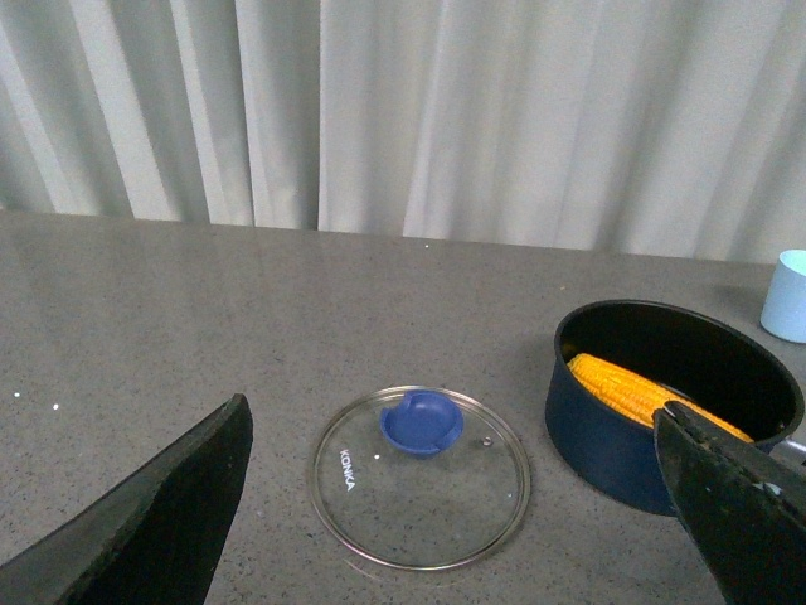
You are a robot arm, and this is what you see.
Question: If a detector's box slid from the lid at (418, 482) onto the cup by mistake, did it slide right or left?
Answer: right

Question: After rotating the photo 90 degrees counterclockwise, is the corn higher or lower than the lid?
Answer: higher

Question: If someone who confuses left with right were asked to point at the object on the right here, which would they point at, the corn or the cup?
Answer: the corn

